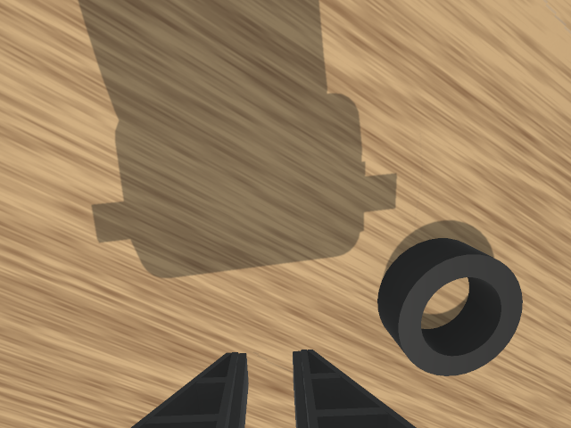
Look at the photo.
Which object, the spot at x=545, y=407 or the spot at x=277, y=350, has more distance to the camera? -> the spot at x=545, y=407
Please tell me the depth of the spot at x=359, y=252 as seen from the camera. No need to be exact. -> 14 centimeters
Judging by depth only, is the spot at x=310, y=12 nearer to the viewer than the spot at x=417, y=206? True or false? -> true
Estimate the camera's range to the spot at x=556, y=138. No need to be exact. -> 14 centimeters
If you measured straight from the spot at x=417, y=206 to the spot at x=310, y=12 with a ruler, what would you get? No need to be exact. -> 8 centimeters
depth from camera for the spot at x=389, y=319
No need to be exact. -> 14 centimeters
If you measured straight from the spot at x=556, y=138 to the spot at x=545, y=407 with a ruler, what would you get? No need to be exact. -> 13 centimeters
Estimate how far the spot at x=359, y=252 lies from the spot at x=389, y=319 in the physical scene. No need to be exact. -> 3 centimeters
